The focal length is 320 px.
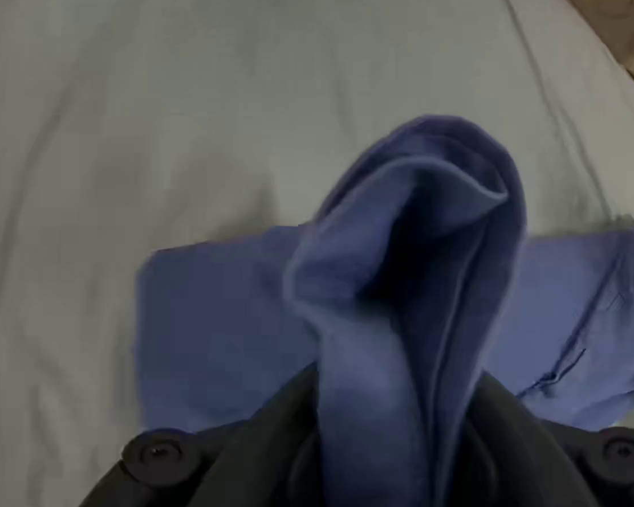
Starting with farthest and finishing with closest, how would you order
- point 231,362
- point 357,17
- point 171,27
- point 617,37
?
point 617,37 → point 357,17 → point 171,27 → point 231,362

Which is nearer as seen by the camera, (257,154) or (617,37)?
(257,154)

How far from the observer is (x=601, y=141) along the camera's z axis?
0.916 feet

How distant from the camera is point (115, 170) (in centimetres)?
18.9

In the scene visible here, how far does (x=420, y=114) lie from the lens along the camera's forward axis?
0.237m

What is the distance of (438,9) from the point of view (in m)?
0.296

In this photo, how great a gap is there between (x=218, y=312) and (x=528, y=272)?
0.668 feet

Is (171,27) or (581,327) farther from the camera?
(171,27)

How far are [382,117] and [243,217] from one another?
0.130m

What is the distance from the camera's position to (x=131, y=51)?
0.704ft

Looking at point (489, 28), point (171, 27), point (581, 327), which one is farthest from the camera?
point (489, 28)

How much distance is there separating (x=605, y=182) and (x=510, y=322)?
243mm

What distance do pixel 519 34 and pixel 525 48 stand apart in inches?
1.46

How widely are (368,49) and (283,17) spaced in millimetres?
89

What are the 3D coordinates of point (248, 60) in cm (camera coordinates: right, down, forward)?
(-6.2, -15.0, 22.8)

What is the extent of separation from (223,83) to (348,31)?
133mm

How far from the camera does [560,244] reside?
0.208 meters

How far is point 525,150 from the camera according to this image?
0.807 ft

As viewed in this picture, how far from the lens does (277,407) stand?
2.89 inches

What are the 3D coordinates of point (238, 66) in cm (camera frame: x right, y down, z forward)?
(-6.9, -14.1, 22.4)

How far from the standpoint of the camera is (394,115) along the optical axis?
0.761 ft

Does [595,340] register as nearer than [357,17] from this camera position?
Yes

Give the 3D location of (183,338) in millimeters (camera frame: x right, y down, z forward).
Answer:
(-71, 46, 163)
